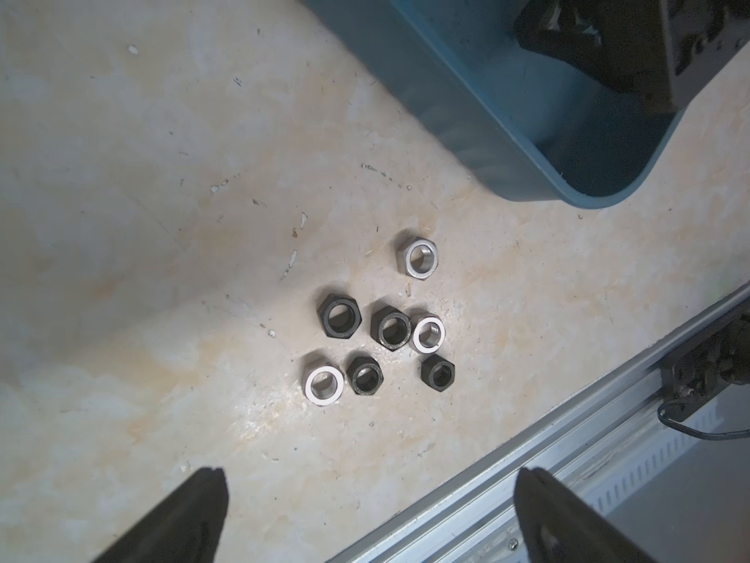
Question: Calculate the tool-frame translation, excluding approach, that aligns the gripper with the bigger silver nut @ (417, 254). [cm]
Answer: Right 3.7 cm, then up 1.9 cm

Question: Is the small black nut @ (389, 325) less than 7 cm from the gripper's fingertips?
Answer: No

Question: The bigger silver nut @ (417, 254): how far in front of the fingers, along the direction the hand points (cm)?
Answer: 13.3 cm

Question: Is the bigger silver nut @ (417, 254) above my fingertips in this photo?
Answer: Yes

